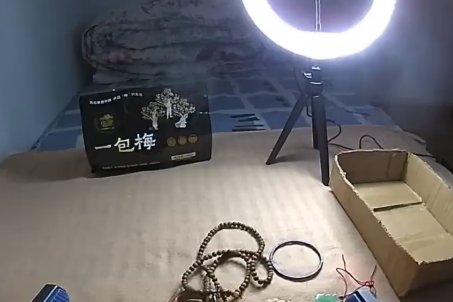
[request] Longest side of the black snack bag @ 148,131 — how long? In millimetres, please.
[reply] 237
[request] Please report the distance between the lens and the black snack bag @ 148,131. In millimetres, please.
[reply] 584
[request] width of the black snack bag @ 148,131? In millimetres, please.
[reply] 155
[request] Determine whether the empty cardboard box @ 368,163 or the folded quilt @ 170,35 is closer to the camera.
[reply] empty cardboard box
